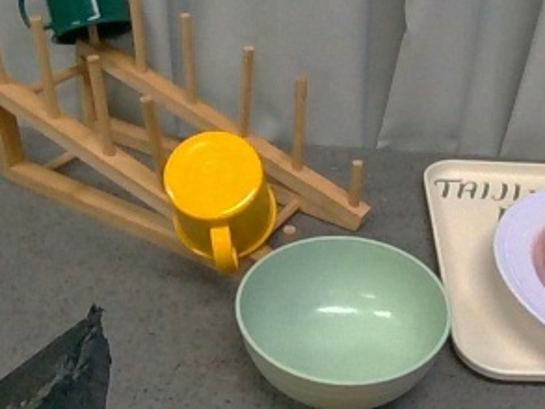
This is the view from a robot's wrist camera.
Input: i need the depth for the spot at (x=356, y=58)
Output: 69.1 centimetres
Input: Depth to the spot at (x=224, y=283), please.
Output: 57.0 centimetres
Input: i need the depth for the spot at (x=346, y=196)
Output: 63.4 centimetres
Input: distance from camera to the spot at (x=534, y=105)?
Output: 68.9 centimetres
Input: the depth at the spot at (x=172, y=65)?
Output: 72.3 centimetres
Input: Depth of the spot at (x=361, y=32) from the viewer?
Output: 67.9 centimetres
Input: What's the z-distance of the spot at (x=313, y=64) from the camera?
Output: 69.9 centimetres
